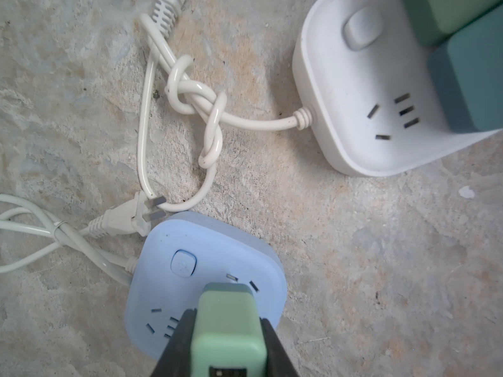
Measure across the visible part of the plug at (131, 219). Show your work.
Actual size: about 4.8 cm
Edge pixels: (105, 235), (165, 199)
Size in the image = sqrt((165 - 105)^2 + (235 - 199)^2) = 70 px
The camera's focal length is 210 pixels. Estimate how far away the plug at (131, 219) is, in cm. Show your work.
Distance = focal length * actual size / size in the image = 210 * 4.8 / 70 = 14.4 cm
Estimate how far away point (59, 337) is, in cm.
19.7
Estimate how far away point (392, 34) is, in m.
0.106
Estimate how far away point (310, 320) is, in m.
0.159
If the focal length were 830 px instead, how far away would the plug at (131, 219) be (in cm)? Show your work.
Distance = focal length * actual size / size in the image = 830 * 4.8 / 70 = 56.9 cm
